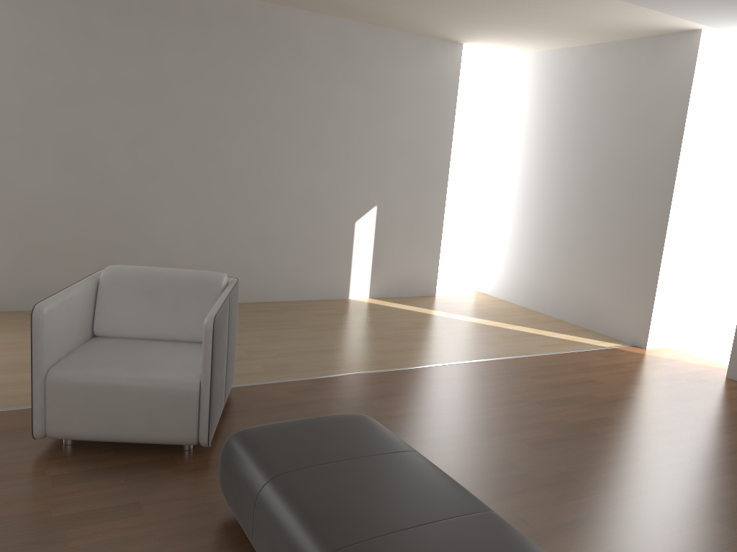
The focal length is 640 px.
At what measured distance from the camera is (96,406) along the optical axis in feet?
9.01

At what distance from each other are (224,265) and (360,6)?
2.46 metres

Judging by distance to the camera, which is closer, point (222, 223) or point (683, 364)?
point (683, 364)

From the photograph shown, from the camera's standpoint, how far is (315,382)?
3.94 m

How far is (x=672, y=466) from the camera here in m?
3.20

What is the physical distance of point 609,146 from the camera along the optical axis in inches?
225

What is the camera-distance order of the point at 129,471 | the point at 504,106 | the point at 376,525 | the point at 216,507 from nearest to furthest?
the point at 376,525 < the point at 216,507 < the point at 129,471 < the point at 504,106

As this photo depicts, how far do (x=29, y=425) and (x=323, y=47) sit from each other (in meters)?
3.99

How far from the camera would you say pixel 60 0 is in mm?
4621

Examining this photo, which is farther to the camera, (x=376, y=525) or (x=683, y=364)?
(x=683, y=364)

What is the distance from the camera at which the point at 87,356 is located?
2.92 metres

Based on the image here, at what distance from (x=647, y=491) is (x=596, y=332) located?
3072mm

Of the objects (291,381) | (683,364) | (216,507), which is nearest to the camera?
(216,507)

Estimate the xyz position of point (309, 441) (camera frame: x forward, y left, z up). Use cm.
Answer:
(234, 21, -61)

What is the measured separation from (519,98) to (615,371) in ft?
10.7

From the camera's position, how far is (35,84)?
15.3ft

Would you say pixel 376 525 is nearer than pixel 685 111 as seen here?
Yes

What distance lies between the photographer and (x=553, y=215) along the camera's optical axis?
20.7ft

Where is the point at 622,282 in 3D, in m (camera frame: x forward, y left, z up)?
(5.61, -2.23, -0.05)

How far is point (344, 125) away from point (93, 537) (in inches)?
174

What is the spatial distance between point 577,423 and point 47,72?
14.3 ft

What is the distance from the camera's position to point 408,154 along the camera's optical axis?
20.7ft

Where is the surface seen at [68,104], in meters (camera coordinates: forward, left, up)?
(4.78, 2.25, 1.29)
